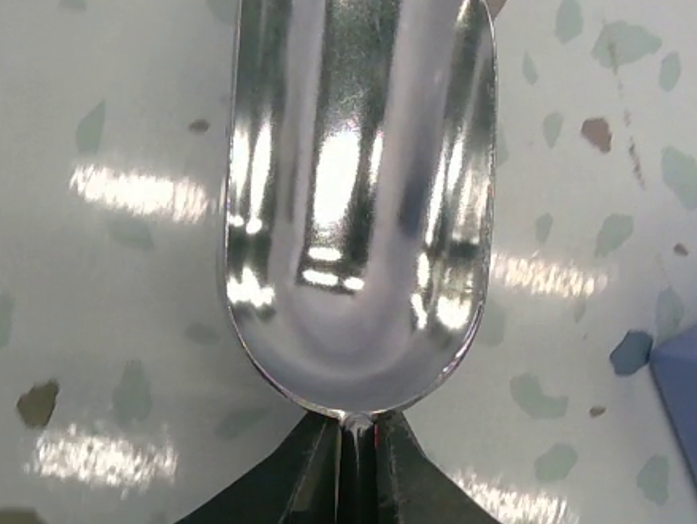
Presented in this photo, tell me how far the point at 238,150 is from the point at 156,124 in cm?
4.3

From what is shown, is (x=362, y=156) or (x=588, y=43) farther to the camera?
(x=588, y=43)

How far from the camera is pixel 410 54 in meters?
0.13

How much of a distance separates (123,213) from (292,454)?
8.1cm

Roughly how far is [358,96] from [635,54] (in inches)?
4.03

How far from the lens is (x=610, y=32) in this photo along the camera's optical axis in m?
0.18

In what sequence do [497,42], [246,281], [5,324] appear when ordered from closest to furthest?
[246,281] < [5,324] < [497,42]

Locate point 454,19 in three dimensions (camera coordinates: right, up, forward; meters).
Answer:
(0.022, 0.050, 0.132)

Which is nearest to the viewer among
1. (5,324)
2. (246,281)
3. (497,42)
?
(246,281)

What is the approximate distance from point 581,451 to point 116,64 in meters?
0.16

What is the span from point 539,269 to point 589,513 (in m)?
0.07

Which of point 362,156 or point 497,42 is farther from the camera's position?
point 497,42

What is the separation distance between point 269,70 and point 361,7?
0.88 inches

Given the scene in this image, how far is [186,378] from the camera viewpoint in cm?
15.8

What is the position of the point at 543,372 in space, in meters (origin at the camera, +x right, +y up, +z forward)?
(0.056, -0.032, 0.173)

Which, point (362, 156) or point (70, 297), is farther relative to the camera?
point (70, 297)

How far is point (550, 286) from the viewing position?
0.572 feet

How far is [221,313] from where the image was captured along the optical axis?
160 mm

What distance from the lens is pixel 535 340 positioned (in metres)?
0.17

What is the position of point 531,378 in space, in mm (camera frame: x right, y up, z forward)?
(52, -33, 173)

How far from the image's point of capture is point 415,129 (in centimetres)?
12.9

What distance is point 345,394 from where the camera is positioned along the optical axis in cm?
12.4

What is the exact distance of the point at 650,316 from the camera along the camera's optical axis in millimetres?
179
